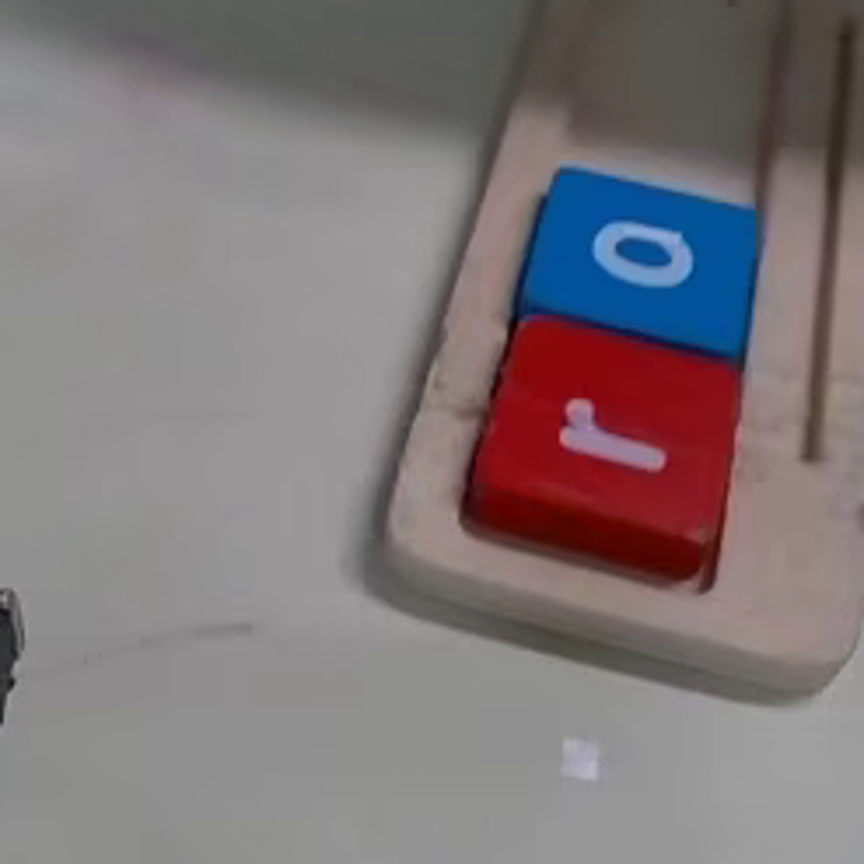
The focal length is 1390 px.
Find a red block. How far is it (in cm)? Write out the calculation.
Pixel: (610, 442)
Edges: (489, 416), (726, 478)
Size in the image = √((726 - 489)² + (478 - 416)²) = 245 px
True size ≈ 2.9 cm
Distance = focal length × true size / size in the image = 1390 × 2.9 / 245 = 16.5 cm
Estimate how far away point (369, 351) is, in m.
0.194
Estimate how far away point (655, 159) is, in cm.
21.2
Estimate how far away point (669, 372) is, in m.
0.173
